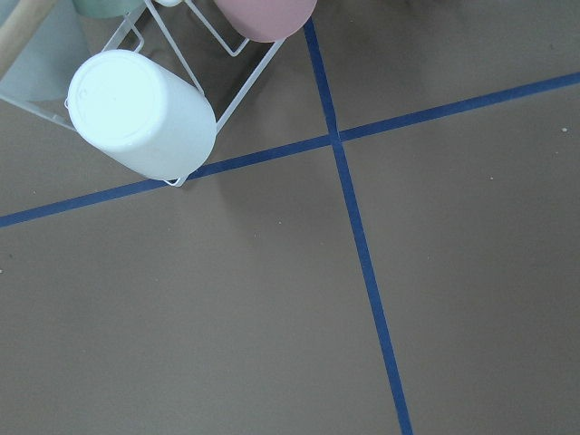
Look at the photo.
**From where the camera is, is point column 202, row 115 the more distant one compared to point column 461, row 73?**
No.

**What's the distance to point column 4, row 382 from the camera position?**
About 420 mm.

**Depth reading at point column 96, row 187?**
About 414 mm.

**Say the depth of point column 127, row 18.**
About 405 mm.

**the camera and point column 477, row 158 less than 700 mm apart?**
Yes.

**What's the 3D distance point column 96, row 187 to point column 202, row 115?**
About 191 mm.

